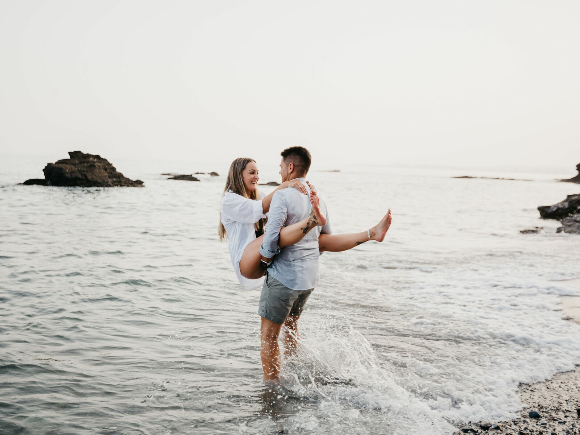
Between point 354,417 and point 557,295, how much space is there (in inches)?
234

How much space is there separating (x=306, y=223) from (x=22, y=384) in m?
3.49

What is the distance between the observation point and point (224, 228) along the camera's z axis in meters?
4.54

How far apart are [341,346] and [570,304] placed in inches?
180

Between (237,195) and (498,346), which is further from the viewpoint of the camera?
(498,346)

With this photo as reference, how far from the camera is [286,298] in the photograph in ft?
12.6

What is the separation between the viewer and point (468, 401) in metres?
3.95

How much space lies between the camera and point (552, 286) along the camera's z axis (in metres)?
8.17

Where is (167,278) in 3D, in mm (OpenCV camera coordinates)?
(-2684, 1329, 8762)

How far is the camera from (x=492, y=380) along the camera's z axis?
4.37m

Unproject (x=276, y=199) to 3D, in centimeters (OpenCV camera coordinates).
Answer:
(-12, -17, 367)

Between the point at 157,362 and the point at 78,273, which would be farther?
the point at 78,273

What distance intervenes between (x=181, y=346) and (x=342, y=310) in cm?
290

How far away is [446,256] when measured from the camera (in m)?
12.3

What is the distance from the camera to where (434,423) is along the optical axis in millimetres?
3562

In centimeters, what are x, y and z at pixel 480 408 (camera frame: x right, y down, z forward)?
(179, 180, 380)

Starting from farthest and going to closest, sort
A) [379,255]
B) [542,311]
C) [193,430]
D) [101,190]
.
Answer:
1. [101,190]
2. [379,255]
3. [542,311]
4. [193,430]

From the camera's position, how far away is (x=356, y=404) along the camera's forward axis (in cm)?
394

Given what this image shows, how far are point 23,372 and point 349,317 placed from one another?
14.9ft

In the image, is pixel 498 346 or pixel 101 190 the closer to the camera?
pixel 498 346

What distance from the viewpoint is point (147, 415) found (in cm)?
377

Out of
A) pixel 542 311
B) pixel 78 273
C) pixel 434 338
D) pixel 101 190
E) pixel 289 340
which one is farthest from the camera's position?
pixel 101 190

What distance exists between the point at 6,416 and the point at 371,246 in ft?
38.4
